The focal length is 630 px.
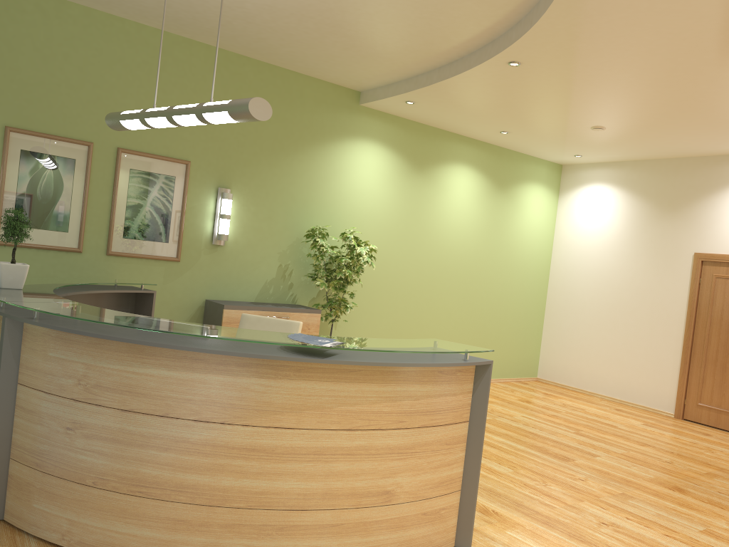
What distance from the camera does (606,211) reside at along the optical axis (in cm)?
905

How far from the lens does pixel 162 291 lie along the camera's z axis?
6185mm

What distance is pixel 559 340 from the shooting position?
950 cm

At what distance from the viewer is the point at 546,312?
9742 mm

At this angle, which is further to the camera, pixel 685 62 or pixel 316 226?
pixel 316 226

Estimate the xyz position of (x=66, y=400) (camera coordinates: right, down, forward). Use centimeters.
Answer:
(-144, 61, 305)

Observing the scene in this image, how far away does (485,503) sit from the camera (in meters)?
4.31

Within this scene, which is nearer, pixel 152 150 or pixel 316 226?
pixel 152 150

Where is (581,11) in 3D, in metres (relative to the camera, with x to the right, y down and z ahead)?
(1.44, -1.73, 4.18)

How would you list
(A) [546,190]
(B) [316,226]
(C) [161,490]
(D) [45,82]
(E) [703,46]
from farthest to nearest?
(A) [546,190] > (B) [316,226] > (D) [45,82] > (E) [703,46] > (C) [161,490]

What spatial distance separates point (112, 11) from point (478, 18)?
323cm

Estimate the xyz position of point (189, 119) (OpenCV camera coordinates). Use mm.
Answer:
(-1046, -919, 3763)

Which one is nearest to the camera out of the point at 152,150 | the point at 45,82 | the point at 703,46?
the point at 703,46

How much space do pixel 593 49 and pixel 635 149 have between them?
146 inches

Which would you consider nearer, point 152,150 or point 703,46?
point 703,46

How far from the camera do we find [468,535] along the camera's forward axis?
3547 mm

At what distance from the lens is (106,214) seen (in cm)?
581

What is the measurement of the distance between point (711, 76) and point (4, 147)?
230 inches

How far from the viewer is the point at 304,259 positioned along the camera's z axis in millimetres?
7111

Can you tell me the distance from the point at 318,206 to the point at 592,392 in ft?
16.0

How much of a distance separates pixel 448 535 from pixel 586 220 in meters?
6.84

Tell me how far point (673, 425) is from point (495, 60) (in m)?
5.00

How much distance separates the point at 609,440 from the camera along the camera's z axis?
21.2ft
